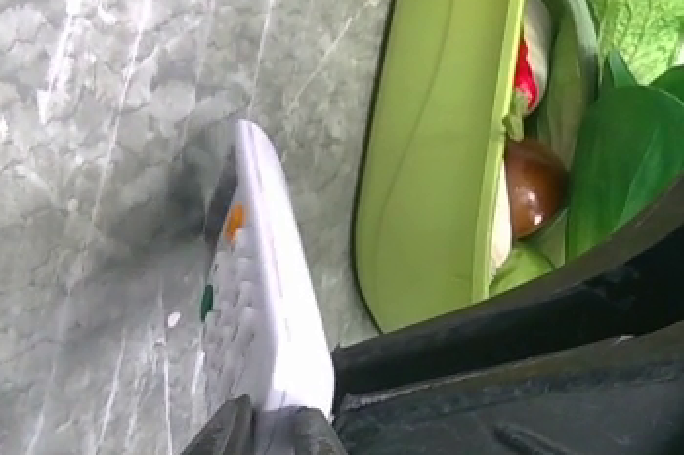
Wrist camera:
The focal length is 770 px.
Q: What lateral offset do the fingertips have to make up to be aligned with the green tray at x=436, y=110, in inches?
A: Estimate: 2.8 inches right.
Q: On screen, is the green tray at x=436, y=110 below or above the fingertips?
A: The green tray at x=436, y=110 appears above the fingertips in the picture.
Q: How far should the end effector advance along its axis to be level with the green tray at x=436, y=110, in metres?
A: I'd say 0.266 metres.
